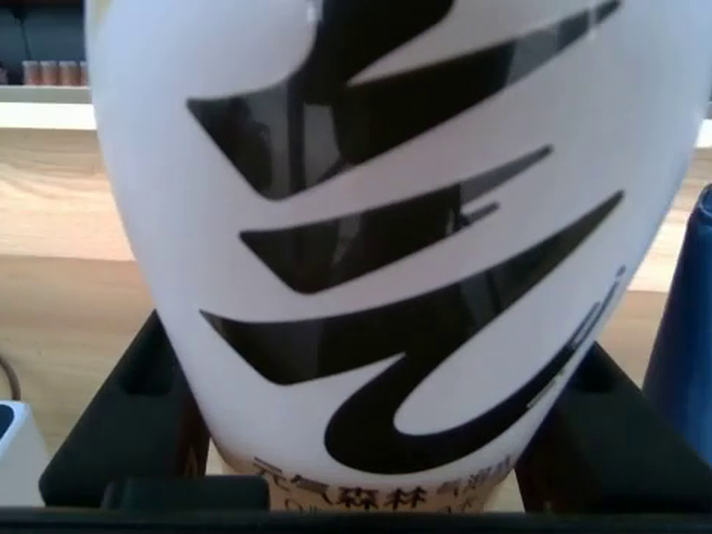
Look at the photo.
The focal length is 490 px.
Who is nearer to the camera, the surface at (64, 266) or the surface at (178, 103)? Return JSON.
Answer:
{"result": "surface at (178, 103)"}
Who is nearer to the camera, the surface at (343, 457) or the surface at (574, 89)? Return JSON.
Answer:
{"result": "surface at (574, 89)"}
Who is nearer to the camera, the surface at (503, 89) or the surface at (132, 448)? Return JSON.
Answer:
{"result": "surface at (503, 89)"}
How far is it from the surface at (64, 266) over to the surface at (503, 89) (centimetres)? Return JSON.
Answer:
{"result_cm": 51.4}
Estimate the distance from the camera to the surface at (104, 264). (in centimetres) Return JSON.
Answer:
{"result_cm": 46.8}
